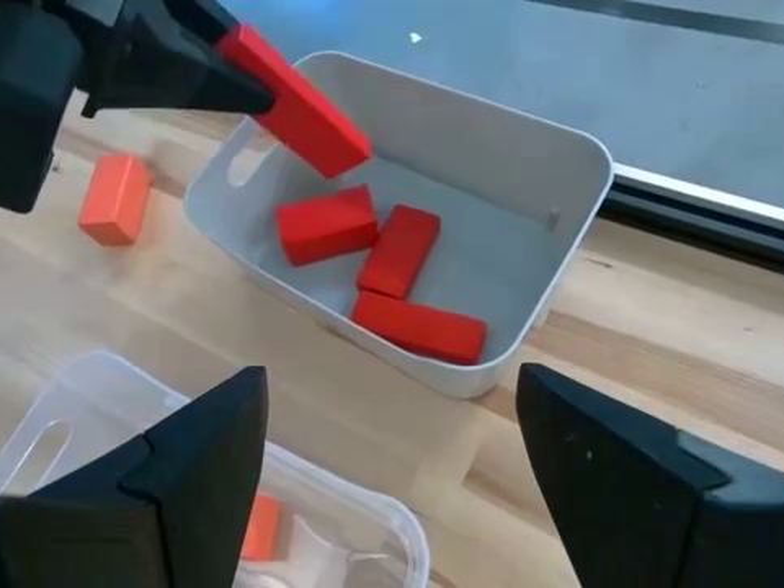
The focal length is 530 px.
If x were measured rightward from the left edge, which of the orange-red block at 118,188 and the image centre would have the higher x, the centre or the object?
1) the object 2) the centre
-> 2
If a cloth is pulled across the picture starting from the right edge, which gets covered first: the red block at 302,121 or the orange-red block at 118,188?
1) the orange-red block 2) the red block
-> 2
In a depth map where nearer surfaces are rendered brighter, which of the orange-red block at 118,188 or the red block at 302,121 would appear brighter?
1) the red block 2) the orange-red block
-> 1
